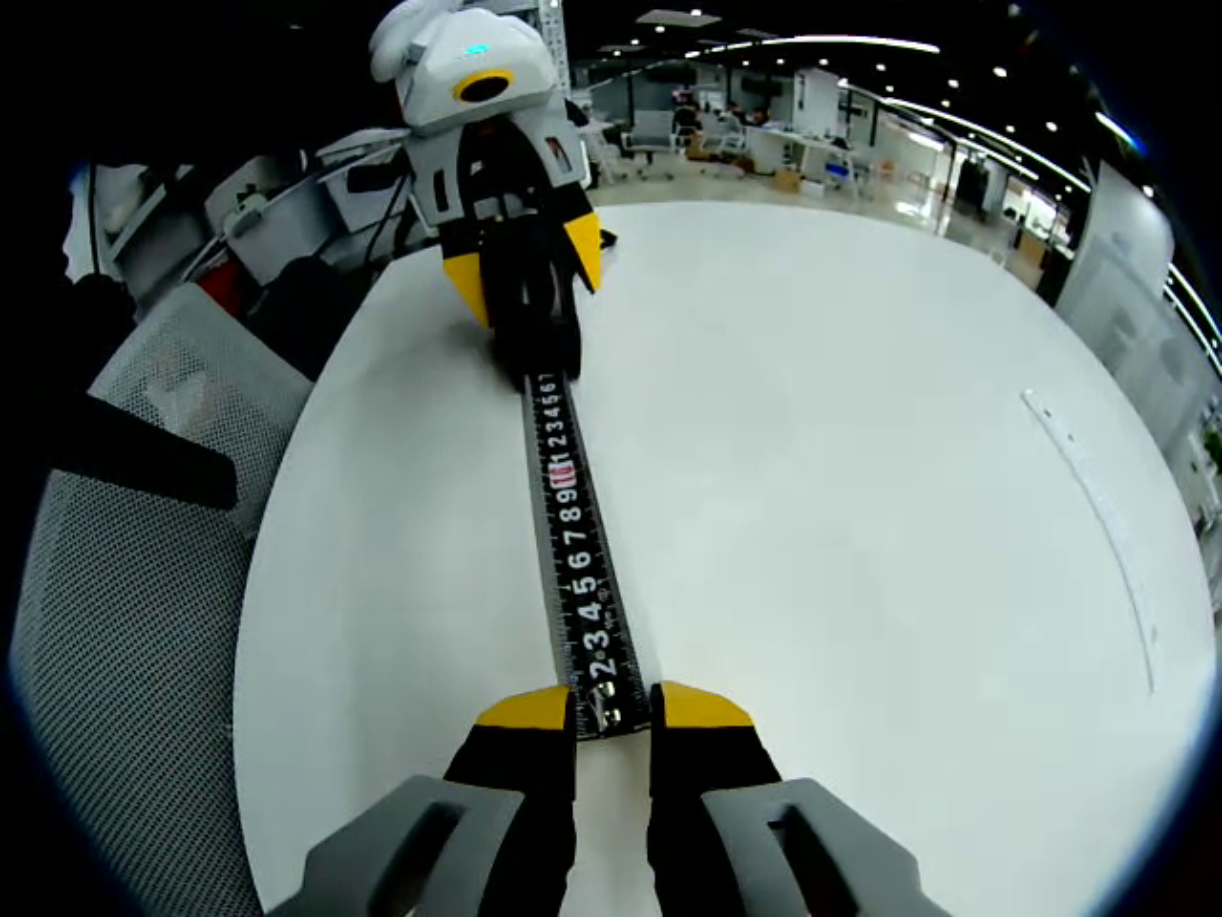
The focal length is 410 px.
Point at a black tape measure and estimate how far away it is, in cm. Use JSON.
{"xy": [592, 639], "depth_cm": 12.6}
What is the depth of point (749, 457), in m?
0.18
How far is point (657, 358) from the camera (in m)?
0.23
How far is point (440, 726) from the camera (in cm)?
12.1
